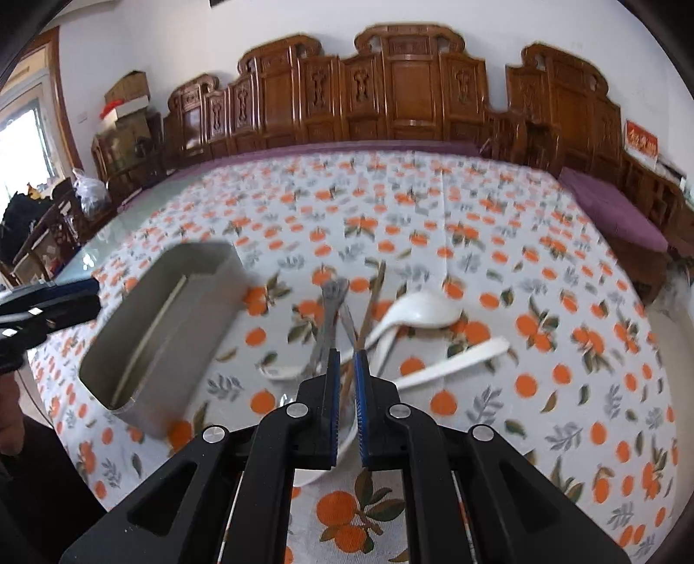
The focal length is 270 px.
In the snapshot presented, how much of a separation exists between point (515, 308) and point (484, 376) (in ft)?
0.28

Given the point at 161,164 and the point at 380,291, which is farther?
the point at 161,164

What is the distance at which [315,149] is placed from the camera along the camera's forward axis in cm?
112.4

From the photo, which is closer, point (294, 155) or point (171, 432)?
point (171, 432)

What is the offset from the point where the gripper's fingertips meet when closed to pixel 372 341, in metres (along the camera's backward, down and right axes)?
(-0.076, 0.001, 0.020)

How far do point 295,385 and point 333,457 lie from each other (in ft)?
0.46

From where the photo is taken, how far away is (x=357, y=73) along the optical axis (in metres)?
0.97

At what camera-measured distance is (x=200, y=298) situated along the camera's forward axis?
20.5 cm

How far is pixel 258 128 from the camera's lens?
1.25 metres

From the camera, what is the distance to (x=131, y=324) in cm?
23.0

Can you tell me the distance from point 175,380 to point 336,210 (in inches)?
12.45

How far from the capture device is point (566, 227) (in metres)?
0.31

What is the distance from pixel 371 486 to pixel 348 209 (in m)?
0.35

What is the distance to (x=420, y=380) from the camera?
17.3 centimetres

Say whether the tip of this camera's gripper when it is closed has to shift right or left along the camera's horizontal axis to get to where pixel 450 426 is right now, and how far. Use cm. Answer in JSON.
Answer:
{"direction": "right", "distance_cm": 7.1}

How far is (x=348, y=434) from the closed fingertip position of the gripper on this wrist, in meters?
0.07

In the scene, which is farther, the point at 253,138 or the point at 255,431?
the point at 253,138

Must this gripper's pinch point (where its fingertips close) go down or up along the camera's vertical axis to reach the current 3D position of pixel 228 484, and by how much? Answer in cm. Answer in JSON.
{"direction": "down", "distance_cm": 1.6}

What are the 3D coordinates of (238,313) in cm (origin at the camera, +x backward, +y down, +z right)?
(-26.0, 2.1, -11.0)

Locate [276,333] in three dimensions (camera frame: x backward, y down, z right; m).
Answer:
(-0.237, 0.037, -0.063)

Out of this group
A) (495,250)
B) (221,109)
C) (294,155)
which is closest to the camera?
(495,250)

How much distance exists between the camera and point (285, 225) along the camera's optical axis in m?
0.38

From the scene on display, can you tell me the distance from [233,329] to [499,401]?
24.4 centimetres

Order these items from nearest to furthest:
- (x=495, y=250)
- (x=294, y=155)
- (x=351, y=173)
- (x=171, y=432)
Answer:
(x=171, y=432) < (x=495, y=250) < (x=351, y=173) < (x=294, y=155)

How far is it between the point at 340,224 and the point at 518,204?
30.4 centimetres

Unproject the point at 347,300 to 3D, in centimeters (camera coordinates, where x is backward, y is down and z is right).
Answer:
(-25.6, 0.8, 0.2)

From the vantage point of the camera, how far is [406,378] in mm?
178
